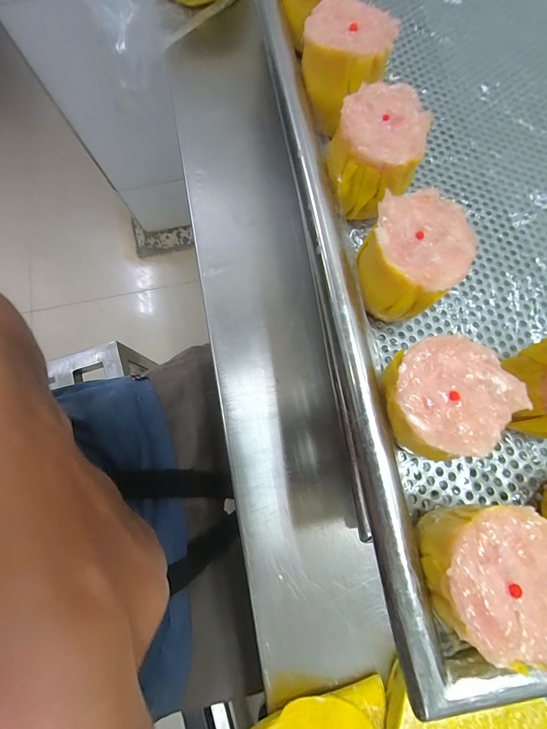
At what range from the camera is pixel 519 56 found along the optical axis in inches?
11.81

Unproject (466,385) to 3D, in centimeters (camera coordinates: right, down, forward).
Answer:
(5.6, 0.6, 9.2)

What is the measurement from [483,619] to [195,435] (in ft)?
1.26

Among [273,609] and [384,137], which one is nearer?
[384,137]

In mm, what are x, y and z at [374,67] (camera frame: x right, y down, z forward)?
(41, -120, 127)

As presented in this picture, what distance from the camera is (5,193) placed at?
1.20 meters

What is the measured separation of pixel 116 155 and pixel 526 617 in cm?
110.5

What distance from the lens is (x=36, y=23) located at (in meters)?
0.55

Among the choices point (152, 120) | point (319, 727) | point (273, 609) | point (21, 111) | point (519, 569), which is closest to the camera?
point (519, 569)

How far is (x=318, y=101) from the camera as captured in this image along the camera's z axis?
5.38 inches

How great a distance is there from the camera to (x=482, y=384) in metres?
0.09

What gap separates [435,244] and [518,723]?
22.2 centimetres

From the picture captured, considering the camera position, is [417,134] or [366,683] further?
[366,683]

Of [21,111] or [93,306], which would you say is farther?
[93,306]

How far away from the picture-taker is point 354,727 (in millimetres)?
155

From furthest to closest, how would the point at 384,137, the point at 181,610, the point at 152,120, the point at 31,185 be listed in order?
the point at 31,185 → the point at 152,120 → the point at 181,610 → the point at 384,137

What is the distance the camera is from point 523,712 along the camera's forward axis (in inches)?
5.91

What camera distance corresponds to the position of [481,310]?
0.448ft

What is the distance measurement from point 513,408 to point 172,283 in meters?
1.21

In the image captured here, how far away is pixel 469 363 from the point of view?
9.3cm

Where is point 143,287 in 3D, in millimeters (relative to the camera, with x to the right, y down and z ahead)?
(-482, -287, 1167)

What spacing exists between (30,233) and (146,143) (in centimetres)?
79.5

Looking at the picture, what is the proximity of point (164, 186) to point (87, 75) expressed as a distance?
324mm
